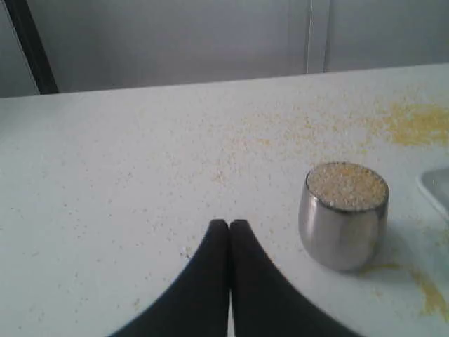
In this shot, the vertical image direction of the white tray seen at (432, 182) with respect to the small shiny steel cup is up.
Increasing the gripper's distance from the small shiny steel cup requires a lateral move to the left.
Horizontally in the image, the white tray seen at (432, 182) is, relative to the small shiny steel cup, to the right.
